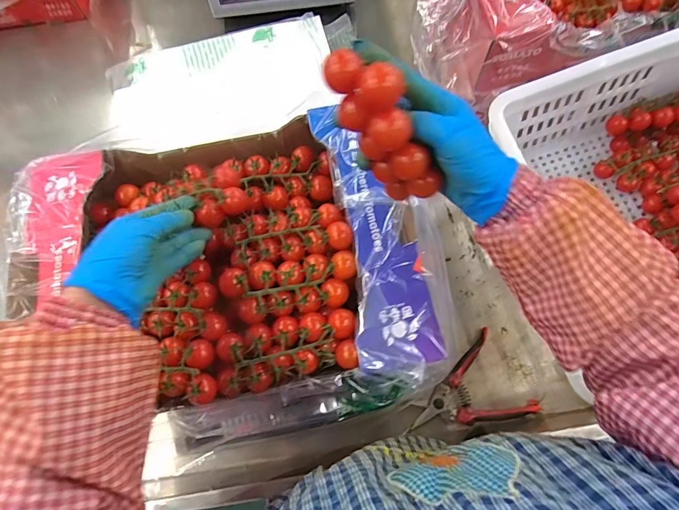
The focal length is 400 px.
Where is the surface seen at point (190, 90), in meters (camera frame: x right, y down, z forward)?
(-0.270, -0.299, 0.718)

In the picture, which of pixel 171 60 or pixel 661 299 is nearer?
pixel 661 299

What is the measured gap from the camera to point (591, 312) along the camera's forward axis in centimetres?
27.2

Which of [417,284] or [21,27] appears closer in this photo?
[417,284]

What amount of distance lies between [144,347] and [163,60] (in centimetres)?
65.7

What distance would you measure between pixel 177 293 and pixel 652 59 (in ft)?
2.150

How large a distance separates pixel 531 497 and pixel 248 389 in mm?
254

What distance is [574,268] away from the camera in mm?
271

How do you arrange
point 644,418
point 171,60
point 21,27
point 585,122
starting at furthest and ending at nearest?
point 21,27 > point 171,60 > point 585,122 > point 644,418

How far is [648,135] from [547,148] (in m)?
0.143

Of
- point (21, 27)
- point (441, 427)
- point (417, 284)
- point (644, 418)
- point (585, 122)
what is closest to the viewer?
point (644, 418)

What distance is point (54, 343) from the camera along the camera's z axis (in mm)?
234

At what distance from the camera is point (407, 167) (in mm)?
297

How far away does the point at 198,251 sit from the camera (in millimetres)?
382

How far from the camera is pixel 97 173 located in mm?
439

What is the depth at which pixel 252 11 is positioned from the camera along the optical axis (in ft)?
2.615

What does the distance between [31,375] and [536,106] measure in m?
0.616

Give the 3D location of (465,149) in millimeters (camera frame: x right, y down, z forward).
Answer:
(90, -75, 281)

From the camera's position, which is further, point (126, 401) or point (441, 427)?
point (441, 427)

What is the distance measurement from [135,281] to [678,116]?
71.8 cm

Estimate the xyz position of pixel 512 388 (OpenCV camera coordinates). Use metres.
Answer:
(0.239, 0.184, 0.549)

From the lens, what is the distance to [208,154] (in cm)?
47.5

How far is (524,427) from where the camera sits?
0.528 meters
